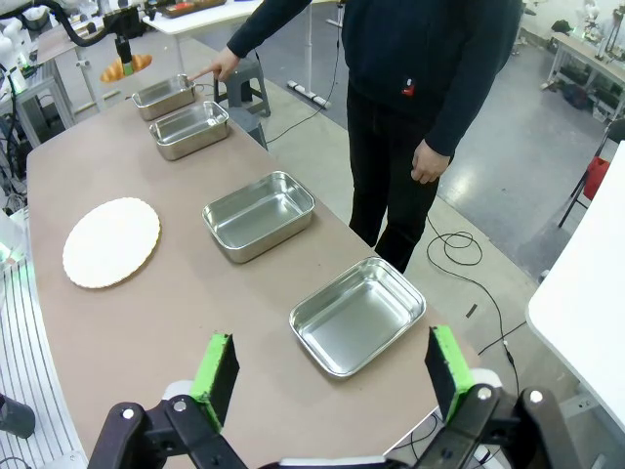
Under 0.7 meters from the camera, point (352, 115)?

no

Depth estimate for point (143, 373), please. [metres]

0.48 meters

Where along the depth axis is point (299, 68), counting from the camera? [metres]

3.01 meters

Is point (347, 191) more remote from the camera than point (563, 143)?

no

